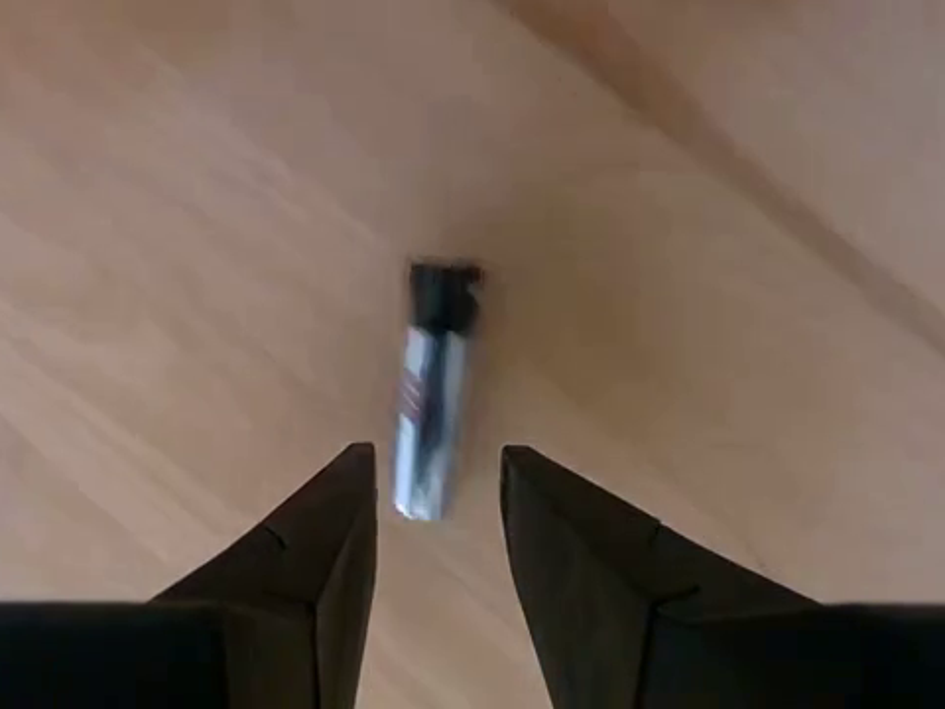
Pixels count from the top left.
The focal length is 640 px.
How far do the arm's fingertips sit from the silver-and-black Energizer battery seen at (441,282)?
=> 3.7 centimeters
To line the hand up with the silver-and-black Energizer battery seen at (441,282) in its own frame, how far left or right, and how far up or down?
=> left by 0.1 centimeters, up by 2.7 centimeters
